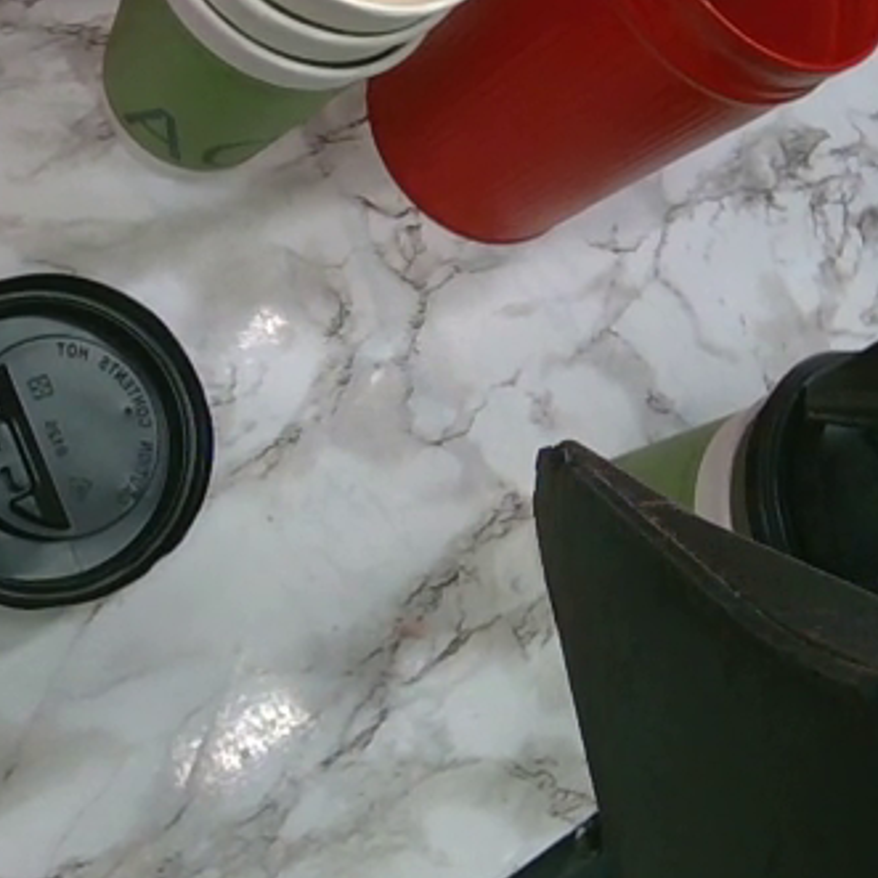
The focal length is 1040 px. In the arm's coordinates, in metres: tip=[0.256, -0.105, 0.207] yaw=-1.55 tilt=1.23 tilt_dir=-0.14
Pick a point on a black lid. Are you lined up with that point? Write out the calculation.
Black lid: pixel (57, 385)
Going straight down, the gripper lands at: (31, 567)
Error right in the image ≈ 0.003 m
Error up in the image ≈ 0.051 m
Image right, in the arm's axes = (cos(yaw), sin(yaw)) = (cos(-1.55), sin(-1.55)) = (0.021, -1.000)
Image up, in the arm's axes = (-sin(yaw), cos(yaw)) = (1.000, 0.021)
Move = error right × image right + error up × image up = 0.003 × (0.021, -1.000) + 0.051 × (1.000, 0.021) = (0.051, -0.002) m
Goal = tip + move = (0.256, -0.105) + (0.051, -0.002) = (0.307, -0.107) m
Distance to move = √(0.051² + (-0.002)²) = 0.051 m
Lined up (within 0.02 m)? 0.051 ≥ 0.02, so no
